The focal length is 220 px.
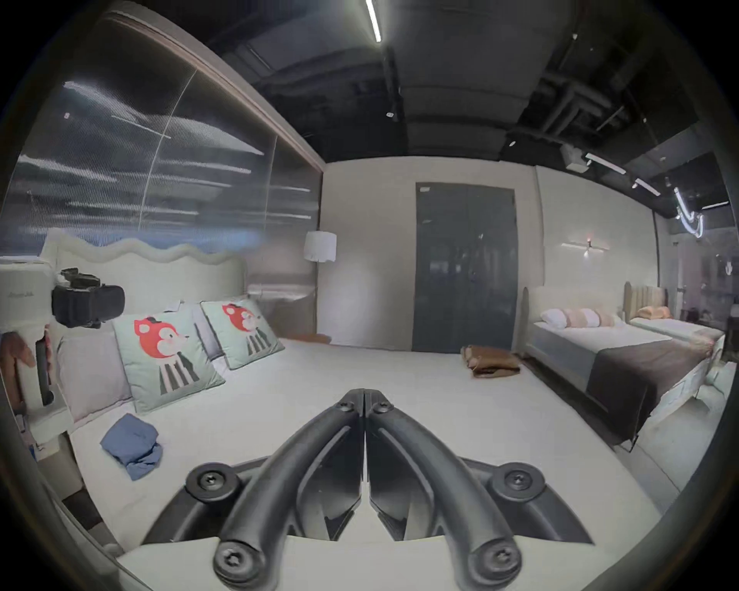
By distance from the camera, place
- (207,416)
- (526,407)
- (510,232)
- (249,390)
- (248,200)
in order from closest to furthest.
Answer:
1. (207,416)
2. (526,407)
3. (249,390)
4. (248,200)
5. (510,232)

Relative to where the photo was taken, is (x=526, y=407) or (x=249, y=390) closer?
(x=526, y=407)

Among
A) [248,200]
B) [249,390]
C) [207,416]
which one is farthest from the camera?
[248,200]

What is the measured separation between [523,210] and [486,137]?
3.720ft

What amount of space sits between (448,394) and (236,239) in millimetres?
1826

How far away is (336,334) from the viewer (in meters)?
3.09

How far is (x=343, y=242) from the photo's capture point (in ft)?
9.88

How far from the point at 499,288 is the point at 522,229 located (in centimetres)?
92.3

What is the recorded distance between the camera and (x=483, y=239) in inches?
103.50

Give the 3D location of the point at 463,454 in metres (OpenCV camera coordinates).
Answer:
(0.248, 0.414, 0.444)

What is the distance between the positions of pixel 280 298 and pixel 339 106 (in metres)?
3.08

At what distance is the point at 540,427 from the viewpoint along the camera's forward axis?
18.85 inches

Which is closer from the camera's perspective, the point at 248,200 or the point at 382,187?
the point at 248,200

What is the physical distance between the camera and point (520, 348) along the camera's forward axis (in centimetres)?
250.8

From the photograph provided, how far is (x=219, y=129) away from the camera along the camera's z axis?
1.12 metres

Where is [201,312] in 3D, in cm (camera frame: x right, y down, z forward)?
(-92.1, 8.7, 97.3)

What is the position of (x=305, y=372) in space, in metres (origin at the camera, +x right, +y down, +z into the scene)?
(-0.306, 0.360, 0.979)

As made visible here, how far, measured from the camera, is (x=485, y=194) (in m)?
2.56

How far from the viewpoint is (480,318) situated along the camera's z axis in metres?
2.72

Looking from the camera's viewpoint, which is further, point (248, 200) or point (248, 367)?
point (248, 200)

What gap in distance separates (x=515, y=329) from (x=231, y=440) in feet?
10.69

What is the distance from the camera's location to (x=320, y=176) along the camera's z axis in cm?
298.2

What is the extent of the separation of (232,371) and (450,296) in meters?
2.60
